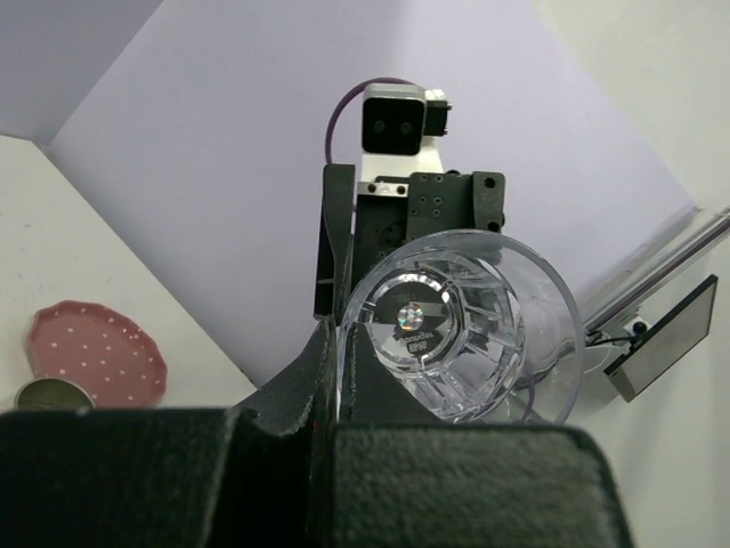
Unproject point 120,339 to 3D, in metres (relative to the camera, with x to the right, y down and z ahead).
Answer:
(-0.374, 0.096, 0.682)

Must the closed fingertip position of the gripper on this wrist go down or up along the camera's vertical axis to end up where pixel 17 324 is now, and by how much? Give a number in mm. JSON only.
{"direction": "down", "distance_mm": 44}

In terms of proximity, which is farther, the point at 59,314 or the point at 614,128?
the point at 614,128

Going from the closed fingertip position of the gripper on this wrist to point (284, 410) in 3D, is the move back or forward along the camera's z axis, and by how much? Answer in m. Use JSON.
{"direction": "back", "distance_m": 0.073}

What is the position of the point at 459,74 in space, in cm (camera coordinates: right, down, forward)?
(18.1, -38.1, 83.8)

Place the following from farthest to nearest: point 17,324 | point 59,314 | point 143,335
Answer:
1. point 143,335
2. point 59,314
3. point 17,324

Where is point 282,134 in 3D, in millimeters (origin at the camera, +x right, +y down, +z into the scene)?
(-158, -279, 871)

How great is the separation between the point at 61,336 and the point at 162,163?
0.439 meters

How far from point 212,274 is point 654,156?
89.7 cm

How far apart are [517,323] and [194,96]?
890 mm

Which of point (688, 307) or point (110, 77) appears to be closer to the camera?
point (688, 307)

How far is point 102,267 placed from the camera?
0.784 meters

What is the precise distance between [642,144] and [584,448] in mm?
988

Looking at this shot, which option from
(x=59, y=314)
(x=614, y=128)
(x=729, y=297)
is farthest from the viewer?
(x=729, y=297)

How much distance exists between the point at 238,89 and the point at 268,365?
1.835ft

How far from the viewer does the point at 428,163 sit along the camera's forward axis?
12.28 inches

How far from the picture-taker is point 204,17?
859mm

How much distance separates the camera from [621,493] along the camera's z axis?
971 mm

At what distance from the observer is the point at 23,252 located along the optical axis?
26.28 inches

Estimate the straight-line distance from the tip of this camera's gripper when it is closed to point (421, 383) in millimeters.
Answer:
59

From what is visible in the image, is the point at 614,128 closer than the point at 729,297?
Yes

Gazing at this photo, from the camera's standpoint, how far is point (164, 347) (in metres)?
0.767

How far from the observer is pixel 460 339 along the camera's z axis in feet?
0.644

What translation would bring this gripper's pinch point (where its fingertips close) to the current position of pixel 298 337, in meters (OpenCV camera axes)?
(-0.128, 0.107, 0.774)

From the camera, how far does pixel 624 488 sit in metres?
0.969

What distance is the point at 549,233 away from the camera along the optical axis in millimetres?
863

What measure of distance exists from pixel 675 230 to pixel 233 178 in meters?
0.873
